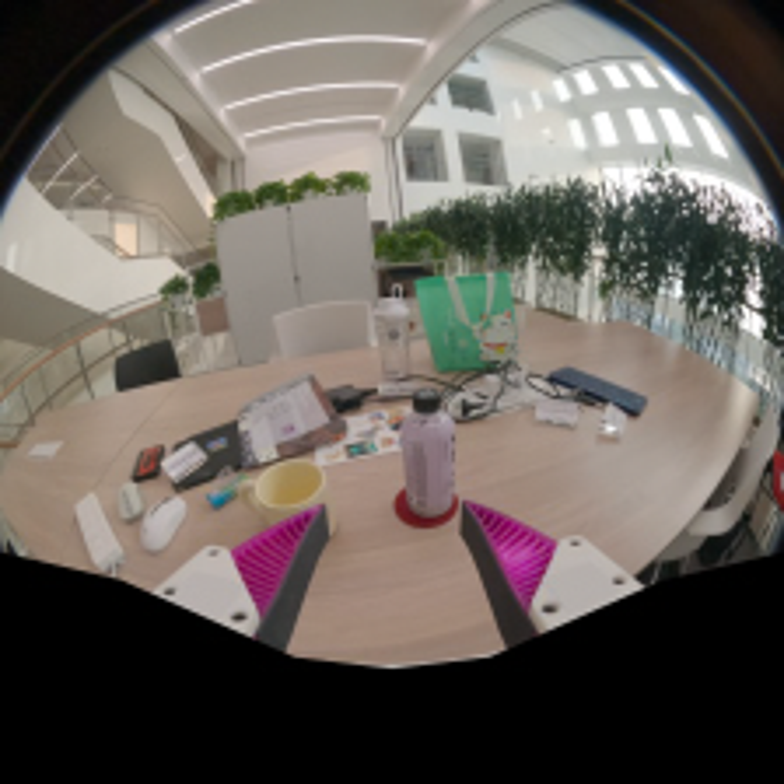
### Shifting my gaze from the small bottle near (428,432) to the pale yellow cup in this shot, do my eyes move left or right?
left

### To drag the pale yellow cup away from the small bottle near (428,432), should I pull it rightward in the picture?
no

